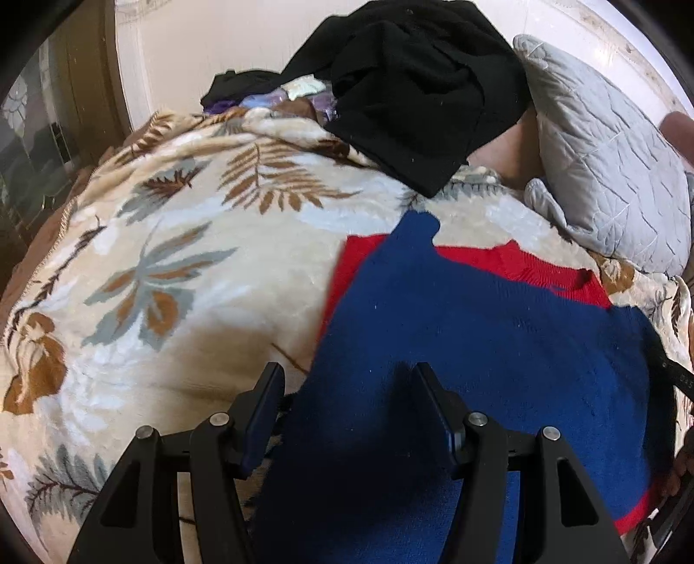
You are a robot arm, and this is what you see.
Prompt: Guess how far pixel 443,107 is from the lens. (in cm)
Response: 26 cm

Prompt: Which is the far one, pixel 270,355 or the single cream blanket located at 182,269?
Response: the single cream blanket located at 182,269

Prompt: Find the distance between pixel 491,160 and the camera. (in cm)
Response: 33 cm

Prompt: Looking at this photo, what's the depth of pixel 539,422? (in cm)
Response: 11 cm

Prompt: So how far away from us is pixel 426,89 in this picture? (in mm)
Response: 258 mm

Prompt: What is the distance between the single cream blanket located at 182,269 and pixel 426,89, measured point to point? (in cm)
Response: 35 cm

